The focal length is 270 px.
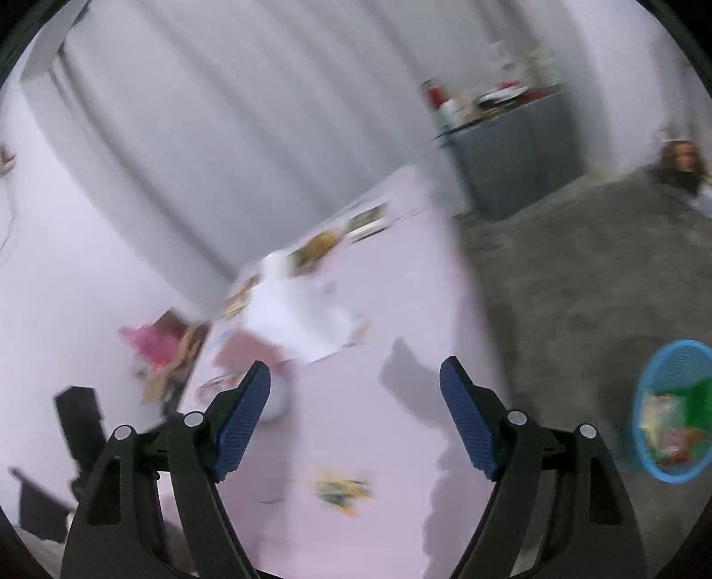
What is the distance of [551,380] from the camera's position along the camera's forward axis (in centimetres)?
52.4

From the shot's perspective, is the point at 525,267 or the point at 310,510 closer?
the point at 310,510

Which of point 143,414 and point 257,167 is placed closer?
point 257,167

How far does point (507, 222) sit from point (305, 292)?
943mm

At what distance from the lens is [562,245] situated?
726 millimetres

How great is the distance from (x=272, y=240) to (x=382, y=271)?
1.002 metres

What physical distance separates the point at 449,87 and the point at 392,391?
114.0 centimetres

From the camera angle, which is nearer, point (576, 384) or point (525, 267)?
point (576, 384)

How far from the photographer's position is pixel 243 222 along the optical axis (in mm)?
1172

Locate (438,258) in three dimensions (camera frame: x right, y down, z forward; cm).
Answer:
(10.3, -4.5, 32.5)

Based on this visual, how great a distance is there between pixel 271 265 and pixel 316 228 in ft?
0.673

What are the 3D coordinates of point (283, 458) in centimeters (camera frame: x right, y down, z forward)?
(-7.6, 17.3, 24.7)

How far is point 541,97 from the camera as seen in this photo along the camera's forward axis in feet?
2.001

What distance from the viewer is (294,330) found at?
1.013ft

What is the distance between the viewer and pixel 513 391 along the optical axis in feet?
1.880

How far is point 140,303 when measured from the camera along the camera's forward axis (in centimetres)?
119.5

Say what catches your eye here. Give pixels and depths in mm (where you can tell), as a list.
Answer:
- grey cabinet [512, 161]: 790 mm
- blue basket [659, 356]

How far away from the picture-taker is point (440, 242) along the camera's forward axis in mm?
351
